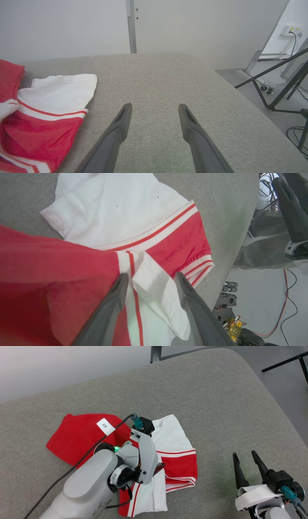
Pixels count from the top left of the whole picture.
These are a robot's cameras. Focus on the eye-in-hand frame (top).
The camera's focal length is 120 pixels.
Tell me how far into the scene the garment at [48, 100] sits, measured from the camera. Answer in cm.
20.0
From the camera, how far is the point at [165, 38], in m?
0.690
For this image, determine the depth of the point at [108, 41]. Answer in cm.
59.3
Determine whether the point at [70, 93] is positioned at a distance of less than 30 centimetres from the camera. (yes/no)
yes
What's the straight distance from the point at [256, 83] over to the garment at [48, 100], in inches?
38.6
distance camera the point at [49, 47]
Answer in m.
0.538
